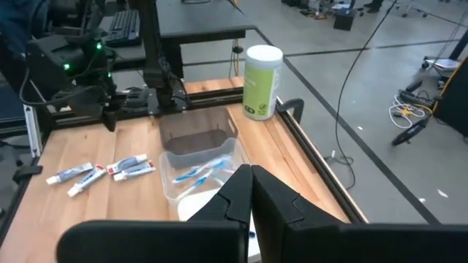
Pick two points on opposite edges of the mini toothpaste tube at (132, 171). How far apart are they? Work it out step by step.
Real span ≈ 8.9 cm
Endpoints: (114, 178), (152, 165)
Span in pixels = √((152 - 114)² + (178 - 165)²) = 40 px
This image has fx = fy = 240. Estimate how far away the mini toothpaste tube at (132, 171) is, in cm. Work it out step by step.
Distance from the camera = focal length × real span / span in pixels = 240 × 8.9 / 40 = 53.4 cm
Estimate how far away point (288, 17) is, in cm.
356.2
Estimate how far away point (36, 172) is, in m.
0.533
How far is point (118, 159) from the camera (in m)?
0.575
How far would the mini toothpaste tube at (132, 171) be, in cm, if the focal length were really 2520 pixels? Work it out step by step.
Distance from the camera = focal length × real span / span in pixels = 2520 × 8.9 / 40 = 560.7 cm
